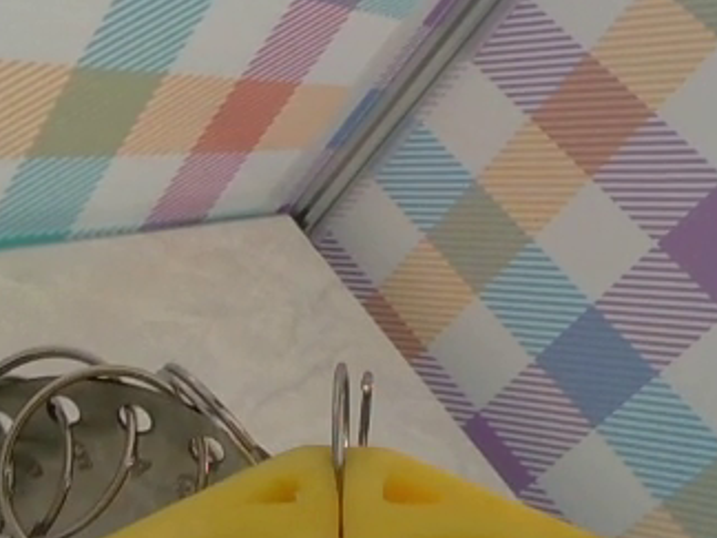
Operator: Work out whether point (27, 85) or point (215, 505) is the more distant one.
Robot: Point (27, 85)
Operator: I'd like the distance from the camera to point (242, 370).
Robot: 741 mm
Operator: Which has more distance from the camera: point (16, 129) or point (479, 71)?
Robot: Point (479, 71)
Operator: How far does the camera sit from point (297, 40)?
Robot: 741 mm
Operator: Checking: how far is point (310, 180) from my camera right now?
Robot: 991 mm
